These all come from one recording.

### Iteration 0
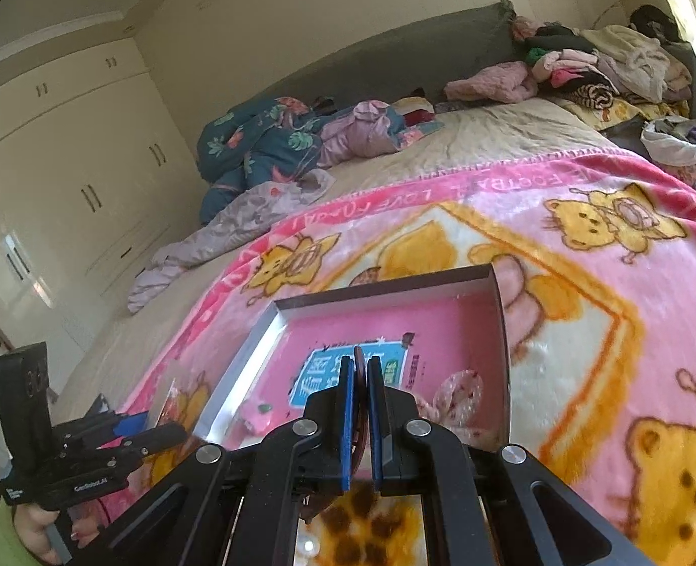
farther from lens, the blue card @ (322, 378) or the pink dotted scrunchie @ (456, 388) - The blue card
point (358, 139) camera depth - 116.1 centimetres
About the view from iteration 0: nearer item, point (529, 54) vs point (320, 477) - Point (320, 477)
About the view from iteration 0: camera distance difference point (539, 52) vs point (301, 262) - 38.3 centimetres

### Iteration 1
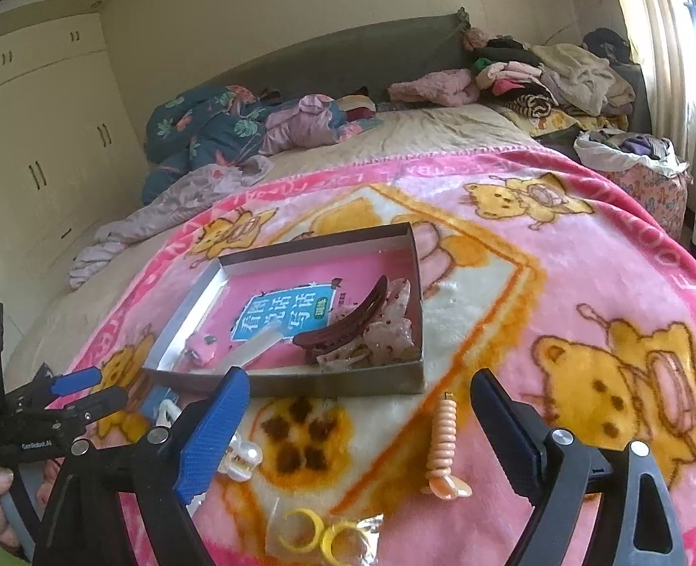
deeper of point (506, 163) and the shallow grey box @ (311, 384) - Point (506, 163)
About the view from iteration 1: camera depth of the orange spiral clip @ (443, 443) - 18.2 centimetres
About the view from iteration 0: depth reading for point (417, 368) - 28.3 centimetres
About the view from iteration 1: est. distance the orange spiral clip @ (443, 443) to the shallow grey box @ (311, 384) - 11.5 centimetres
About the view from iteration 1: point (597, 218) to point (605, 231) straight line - 3.7 centimetres
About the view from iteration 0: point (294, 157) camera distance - 122.8 centimetres
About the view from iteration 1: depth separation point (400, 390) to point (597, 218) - 10.3 centimetres
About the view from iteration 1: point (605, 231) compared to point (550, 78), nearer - Point (605, 231)
